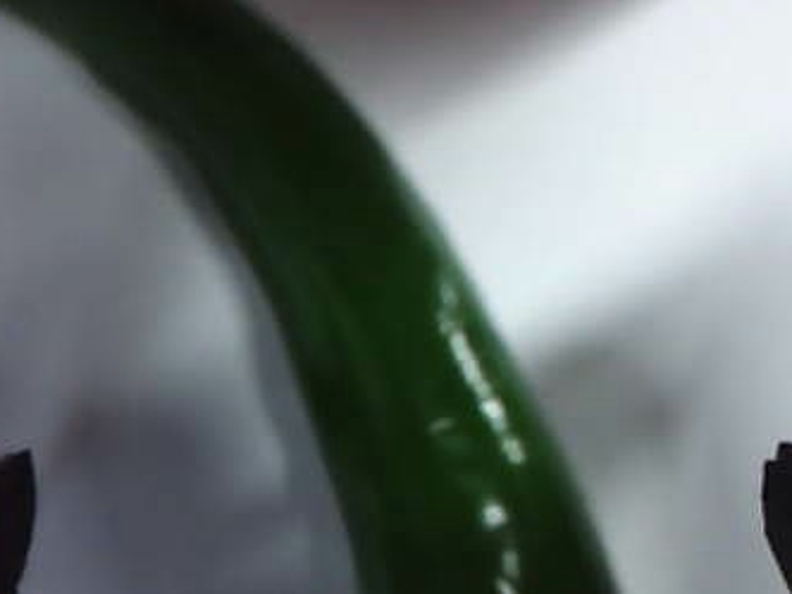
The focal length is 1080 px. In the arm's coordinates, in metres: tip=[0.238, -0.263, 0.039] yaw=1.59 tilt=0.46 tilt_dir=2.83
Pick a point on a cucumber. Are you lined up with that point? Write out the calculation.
Cucumber: pixel (387, 385)
Where the gripper would land: (404, 485)
Gap right in the picture: about -0.004 m
Gap up in the picture: about 0.012 m
Picture right, in the arm's axes = (cos(yaw), sin(yaw)) = (cos(1.59), sin(1.59)) = (-0.019, 1.000)
Picture up, in the arm's axes = (-sin(yaw), cos(yaw)) = (-1.000, -0.019)
Move = gap right * picture right + gap up * picture up = -0.004 * (-0.019, 1.000) + 0.012 * (-1.000, -0.019) = (-0.012, -0.004) m
Goal = tip + move = (0.238, -0.263) + (-0.012, -0.004) = (0.226, -0.267) m
Distance to move = sqrt((-0.012)^2 + (-0.004)^2) = 0.013 m
Lined up (within 0.02 m)? 0.013 < 0.02, so yes
